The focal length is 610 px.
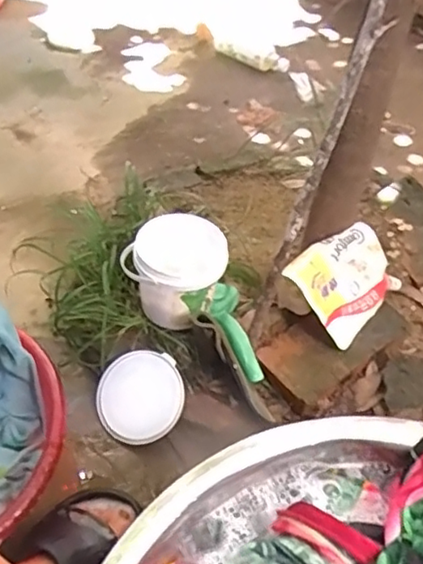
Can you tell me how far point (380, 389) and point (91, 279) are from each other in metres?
0.44

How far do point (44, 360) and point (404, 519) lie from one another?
453mm

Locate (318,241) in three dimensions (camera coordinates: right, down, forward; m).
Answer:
(0.160, -0.062, 0.934)

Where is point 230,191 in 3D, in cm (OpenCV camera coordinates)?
(3.6, -17.1, 115.9)

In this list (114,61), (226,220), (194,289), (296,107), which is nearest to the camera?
(194,289)

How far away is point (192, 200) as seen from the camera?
1.10 metres

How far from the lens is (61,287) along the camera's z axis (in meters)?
0.92

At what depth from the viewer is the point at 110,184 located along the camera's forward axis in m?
1.27

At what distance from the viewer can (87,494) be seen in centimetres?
75.9

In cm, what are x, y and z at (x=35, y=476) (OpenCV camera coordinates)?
(-19.3, 21.2, 66.7)

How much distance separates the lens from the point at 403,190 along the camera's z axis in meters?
1.10

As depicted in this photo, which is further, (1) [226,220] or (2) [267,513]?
(1) [226,220]

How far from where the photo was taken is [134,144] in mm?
1370

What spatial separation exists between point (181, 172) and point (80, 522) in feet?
2.39

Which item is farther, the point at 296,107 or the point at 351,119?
the point at 296,107

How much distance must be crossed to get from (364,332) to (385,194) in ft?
1.02

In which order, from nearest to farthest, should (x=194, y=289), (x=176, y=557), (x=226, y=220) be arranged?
(x=176, y=557) → (x=194, y=289) → (x=226, y=220)

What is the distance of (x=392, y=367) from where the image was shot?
0.89 m

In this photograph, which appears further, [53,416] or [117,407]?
[117,407]

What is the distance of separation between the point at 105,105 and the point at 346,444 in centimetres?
98.1

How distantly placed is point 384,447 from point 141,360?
0.34m

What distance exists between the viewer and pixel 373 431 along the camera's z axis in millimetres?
681

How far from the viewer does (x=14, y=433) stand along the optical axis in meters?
0.76
